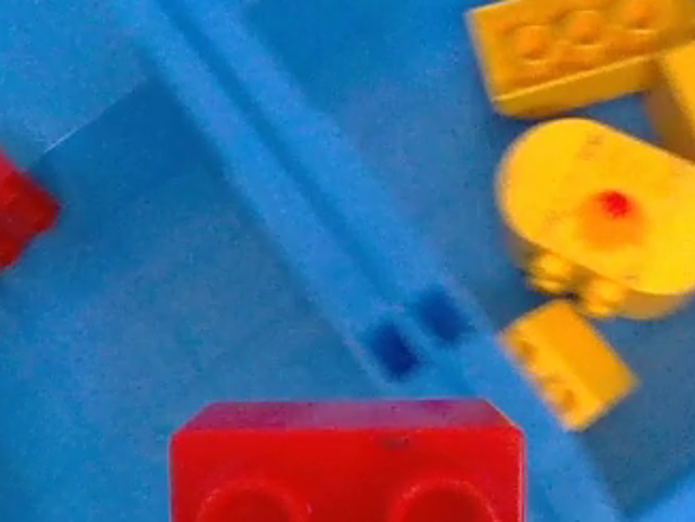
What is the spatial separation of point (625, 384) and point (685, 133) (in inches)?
2.85

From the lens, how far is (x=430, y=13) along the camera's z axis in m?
0.292

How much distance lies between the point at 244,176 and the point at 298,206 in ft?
0.042

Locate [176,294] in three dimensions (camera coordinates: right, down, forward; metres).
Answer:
(-0.056, 0.011, 0.276)

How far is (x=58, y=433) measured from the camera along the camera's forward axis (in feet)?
0.881

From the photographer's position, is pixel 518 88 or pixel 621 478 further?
pixel 518 88

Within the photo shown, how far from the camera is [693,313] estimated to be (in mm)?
249

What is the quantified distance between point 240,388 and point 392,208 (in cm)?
12.5

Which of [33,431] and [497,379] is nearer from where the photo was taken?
[497,379]

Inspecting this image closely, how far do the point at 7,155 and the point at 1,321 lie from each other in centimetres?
5.6

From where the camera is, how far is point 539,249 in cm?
23.0

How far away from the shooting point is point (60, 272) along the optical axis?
285mm

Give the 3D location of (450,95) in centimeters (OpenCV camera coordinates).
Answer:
(3.3, -5.3, 28.2)

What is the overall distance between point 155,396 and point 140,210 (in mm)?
64

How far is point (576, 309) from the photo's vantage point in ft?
0.798

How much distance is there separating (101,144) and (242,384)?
99 mm

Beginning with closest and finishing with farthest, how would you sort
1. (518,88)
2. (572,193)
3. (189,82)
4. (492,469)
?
(492,469), (189,82), (572,193), (518,88)

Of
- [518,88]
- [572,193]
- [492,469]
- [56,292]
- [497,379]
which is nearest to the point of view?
[492,469]

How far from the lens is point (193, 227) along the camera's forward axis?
281 mm

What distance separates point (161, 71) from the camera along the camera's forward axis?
0.176 m

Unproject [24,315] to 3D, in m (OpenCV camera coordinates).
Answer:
(-0.109, 0.019, 0.283)

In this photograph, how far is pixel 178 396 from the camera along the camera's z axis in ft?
0.871

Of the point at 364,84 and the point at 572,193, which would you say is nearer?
the point at 572,193
